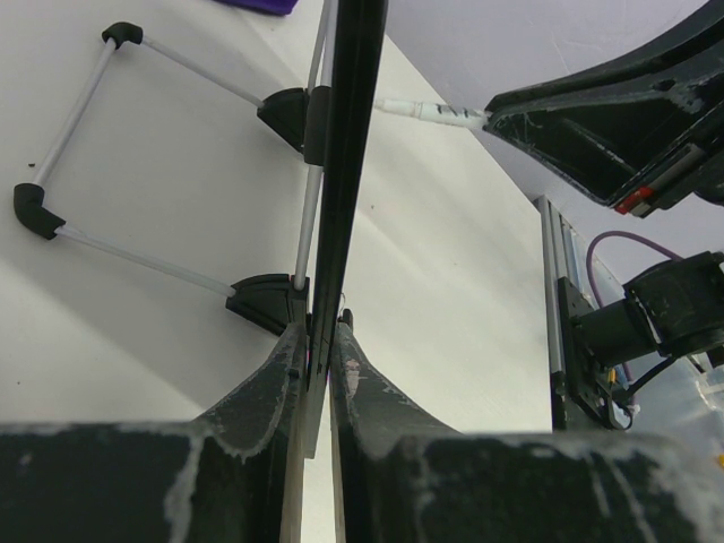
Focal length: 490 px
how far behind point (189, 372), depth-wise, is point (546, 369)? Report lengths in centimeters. The gap is 27.5 centimeters.
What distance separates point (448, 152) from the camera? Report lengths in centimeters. Estimated at 58.6 centimeters.
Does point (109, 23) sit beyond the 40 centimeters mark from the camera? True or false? False.
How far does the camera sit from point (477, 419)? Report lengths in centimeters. 36.1 centimeters from the camera.
